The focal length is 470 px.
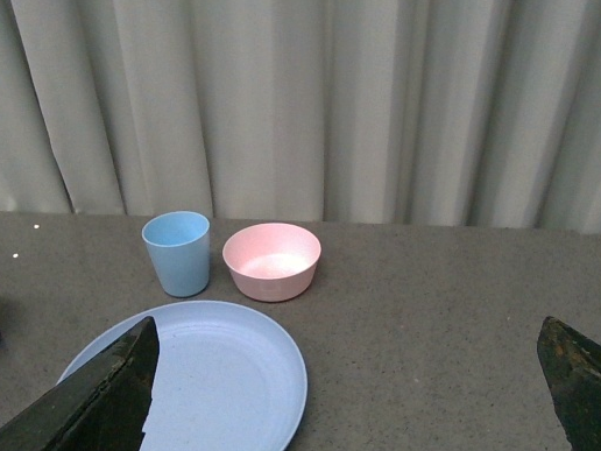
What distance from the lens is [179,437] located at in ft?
1.279

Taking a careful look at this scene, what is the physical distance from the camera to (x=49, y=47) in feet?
1.923

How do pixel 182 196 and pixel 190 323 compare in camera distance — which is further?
pixel 182 196

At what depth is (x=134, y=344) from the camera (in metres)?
0.087

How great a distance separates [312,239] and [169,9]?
1.103 ft

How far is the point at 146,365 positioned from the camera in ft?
0.304

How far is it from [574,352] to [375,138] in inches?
23.02

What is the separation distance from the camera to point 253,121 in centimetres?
64.7

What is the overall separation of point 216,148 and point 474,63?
374 millimetres

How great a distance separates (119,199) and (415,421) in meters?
0.557

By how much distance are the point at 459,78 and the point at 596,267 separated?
0.308 m

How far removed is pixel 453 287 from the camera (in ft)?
1.877

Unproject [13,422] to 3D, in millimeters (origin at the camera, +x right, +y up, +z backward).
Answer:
(-43, -29, -69)

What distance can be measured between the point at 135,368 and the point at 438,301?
0.504 meters

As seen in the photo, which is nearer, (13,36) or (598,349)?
(598,349)

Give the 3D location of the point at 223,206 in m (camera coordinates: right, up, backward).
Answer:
(-0.123, 0.029, -0.737)

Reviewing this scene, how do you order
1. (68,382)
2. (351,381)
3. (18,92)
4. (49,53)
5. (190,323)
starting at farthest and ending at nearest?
(18,92), (49,53), (190,323), (351,381), (68,382)

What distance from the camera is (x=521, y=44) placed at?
603 mm

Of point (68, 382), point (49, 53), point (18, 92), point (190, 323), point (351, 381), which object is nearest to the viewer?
point (68, 382)

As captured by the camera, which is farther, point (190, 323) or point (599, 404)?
point (190, 323)

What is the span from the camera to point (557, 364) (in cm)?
9.3

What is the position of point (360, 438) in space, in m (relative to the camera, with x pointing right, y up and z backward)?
(0.051, -0.182, -0.393)

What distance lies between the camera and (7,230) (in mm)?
702
